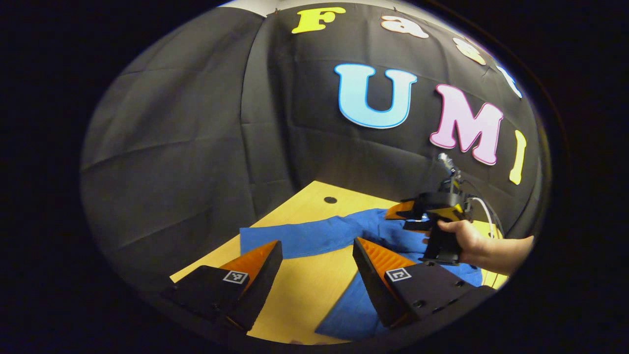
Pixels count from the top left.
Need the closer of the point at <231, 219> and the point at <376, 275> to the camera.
point at <376, 275>

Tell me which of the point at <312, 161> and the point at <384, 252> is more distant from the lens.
point at <312, 161>

